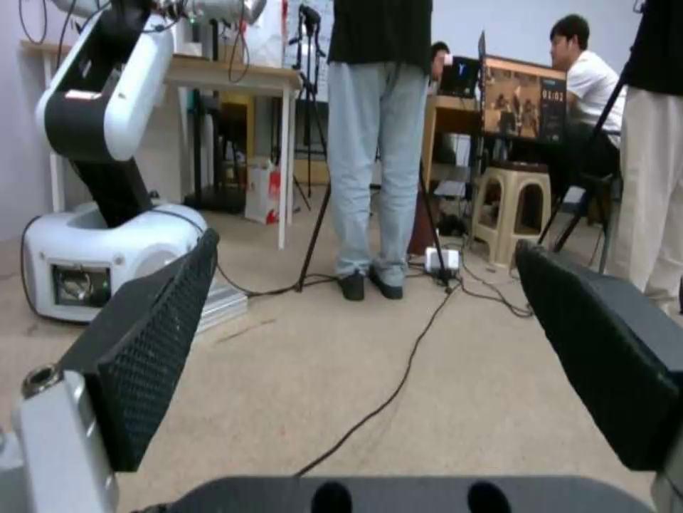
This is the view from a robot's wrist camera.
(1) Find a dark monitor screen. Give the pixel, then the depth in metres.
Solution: (x=526, y=95), 1.81 m
